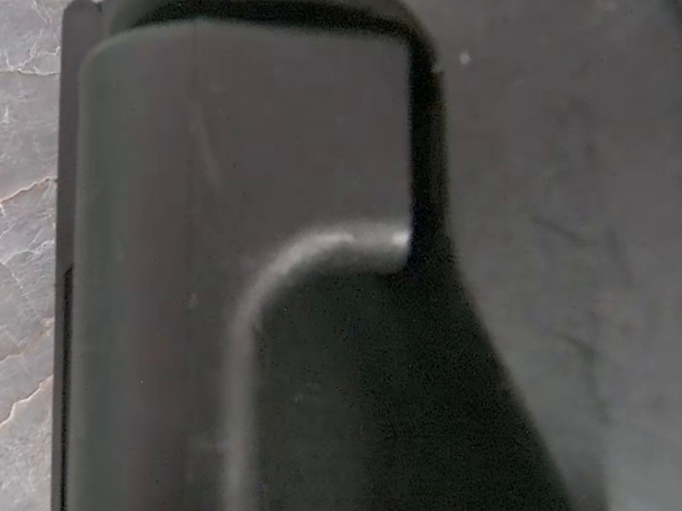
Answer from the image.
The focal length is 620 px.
Query: How far away from the viewer does the spot at (673,203) sit? In cm, please. Reply in plain English.
Result: The estimated depth of the spot at (673,203) from the camera is 7.7 cm.
Query: For this image, is the camera closer to the spot at (533,207) or not, when compared with the spot at (46,158)?
Result: Yep
Query: Is the gap between the camera and the spot at (646,125) smaller than 4.3 cm?
Result: Nope
Query: what is distance of the spot at (627,32) to the camera
In cm, please. Reply in plain English.
Result: From where the picture was taken, the spot at (627,32) is about 7.4 cm away.
Query: Who's closer to the camera, the spot at (23,354) or the spot at (561,77)? Reply in plain English.
Result: From the camera's viewpoint, the closer of the spot at (23,354) and the spot at (561,77) is the spot at (561,77).
Query: Checking: how far is the spot at (23,354) from the spot at (673,203)? In cm, please. Reply in plain English.
Result: Taking depth into account, the spot at (23,354) and the spot at (673,203) are 27.0 cm apart.
Query: Could you tell me how far apart the spot at (646,125) and the spot at (561,77) really are? In cm, please. Reply in plain English.
Result: Taking depth into account, the spot at (646,125) and the spot at (561,77) are 1.0 cm apart.
